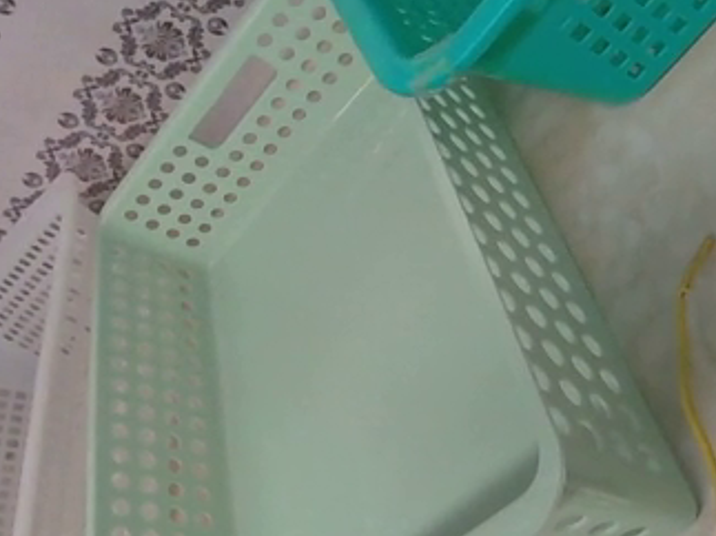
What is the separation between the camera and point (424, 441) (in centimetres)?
37.1

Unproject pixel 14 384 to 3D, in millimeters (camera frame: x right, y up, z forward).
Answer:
(-279, -94, 701)

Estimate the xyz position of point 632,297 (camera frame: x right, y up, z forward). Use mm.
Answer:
(98, -11, 316)

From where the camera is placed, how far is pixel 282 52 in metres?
0.479

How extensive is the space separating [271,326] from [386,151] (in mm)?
120

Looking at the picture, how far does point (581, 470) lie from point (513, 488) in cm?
10.4

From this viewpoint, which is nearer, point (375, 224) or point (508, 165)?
point (508, 165)

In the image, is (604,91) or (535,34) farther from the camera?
(604,91)

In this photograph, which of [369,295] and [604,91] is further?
[369,295]

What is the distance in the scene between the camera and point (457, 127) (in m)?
0.339

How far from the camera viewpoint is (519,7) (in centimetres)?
25.4

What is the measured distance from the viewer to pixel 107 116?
0.640 m

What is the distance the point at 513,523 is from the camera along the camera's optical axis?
8.66 inches

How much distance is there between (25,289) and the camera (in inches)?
25.45

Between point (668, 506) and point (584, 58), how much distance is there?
0.489ft

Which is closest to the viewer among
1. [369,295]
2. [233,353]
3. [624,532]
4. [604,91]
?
[624,532]

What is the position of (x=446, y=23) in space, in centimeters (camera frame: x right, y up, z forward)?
(3.4, 9.5, 33.6)

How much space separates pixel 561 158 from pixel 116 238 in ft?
0.983

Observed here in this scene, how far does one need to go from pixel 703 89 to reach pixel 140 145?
453mm

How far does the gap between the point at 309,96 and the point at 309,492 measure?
22.2cm

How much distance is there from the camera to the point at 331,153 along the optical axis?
508 millimetres

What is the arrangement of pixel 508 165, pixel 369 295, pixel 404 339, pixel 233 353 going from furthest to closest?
pixel 233 353 → pixel 369 295 → pixel 404 339 → pixel 508 165

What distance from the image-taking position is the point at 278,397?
46.7 cm
